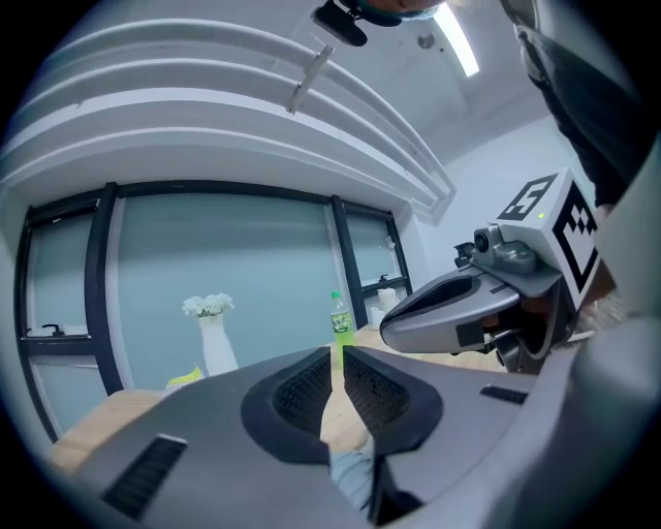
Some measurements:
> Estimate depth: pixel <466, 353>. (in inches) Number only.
12.2
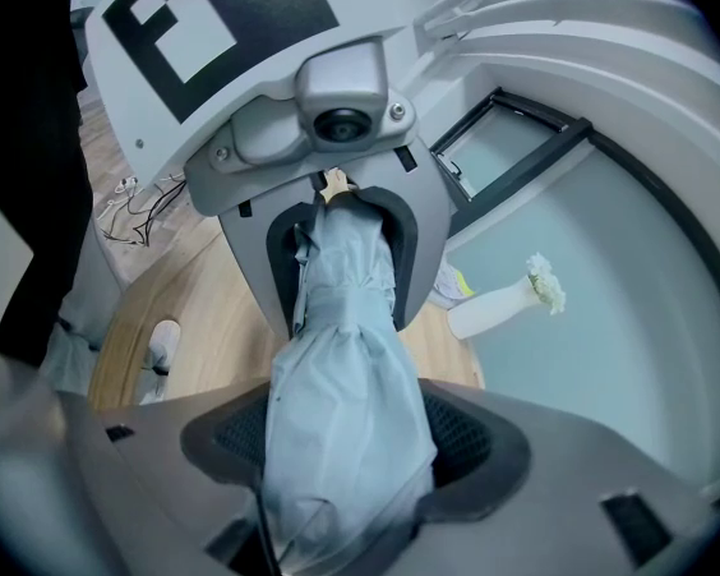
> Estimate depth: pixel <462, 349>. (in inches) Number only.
20.8
